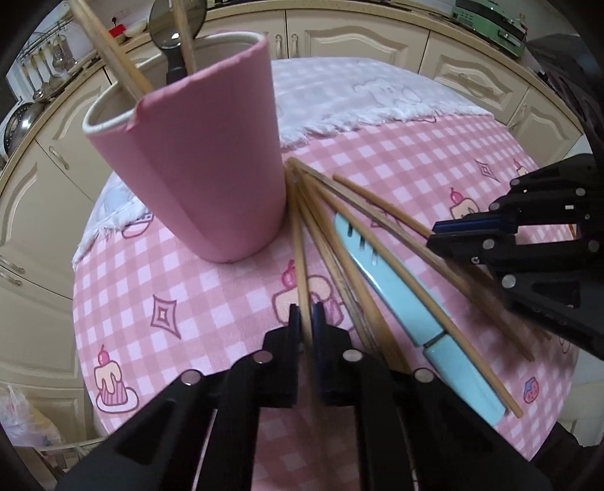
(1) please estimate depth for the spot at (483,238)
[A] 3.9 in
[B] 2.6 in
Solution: [A]
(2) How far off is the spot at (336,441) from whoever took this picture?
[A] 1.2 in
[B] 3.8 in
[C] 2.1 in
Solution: [B]
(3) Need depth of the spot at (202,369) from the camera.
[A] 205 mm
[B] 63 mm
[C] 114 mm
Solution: [C]
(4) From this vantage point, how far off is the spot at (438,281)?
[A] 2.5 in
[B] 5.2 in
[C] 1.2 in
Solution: [B]
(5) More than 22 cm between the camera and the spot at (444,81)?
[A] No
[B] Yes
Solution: [B]
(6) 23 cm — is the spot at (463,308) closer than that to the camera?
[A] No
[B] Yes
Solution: [B]
